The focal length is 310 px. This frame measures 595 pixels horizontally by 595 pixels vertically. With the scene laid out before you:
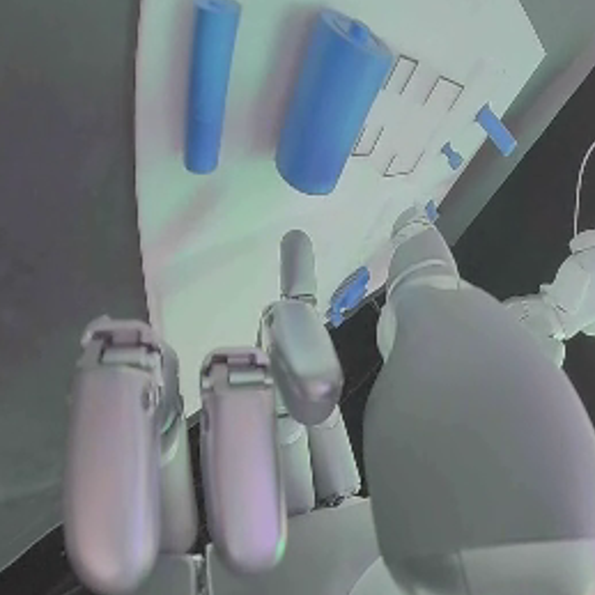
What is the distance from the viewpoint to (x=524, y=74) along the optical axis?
9.51 inches

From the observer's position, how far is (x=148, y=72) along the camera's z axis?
86mm

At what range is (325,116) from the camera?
0.11m

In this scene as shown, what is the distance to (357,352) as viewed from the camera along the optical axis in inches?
42.15

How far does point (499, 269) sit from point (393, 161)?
67.9cm

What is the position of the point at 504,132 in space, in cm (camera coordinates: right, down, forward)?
(17.4, -12.1, 21.7)

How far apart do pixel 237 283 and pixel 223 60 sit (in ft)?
0.45

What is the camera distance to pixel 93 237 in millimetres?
118

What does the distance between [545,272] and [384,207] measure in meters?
0.61

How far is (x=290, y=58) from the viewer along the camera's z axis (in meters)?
0.11

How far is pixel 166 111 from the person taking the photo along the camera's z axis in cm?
10.0

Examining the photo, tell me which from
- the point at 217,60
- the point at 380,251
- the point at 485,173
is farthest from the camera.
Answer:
the point at 485,173

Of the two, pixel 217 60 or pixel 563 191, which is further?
pixel 563 191

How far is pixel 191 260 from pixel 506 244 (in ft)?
2.51

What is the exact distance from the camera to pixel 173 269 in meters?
0.16

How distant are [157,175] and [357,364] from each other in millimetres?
1007

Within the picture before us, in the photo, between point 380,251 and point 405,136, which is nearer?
point 405,136

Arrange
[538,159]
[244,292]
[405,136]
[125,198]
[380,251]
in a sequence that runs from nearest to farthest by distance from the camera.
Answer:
1. [125,198]
2. [405,136]
3. [244,292]
4. [380,251]
5. [538,159]

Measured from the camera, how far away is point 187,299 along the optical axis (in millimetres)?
187

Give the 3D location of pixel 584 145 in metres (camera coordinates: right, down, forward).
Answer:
(0.630, -0.298, 0.470)

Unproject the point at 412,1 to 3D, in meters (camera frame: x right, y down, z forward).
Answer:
(0.048, -0.115, 0.116)

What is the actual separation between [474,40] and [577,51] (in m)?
0.35

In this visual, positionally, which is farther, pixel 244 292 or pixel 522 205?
pixel 522 205
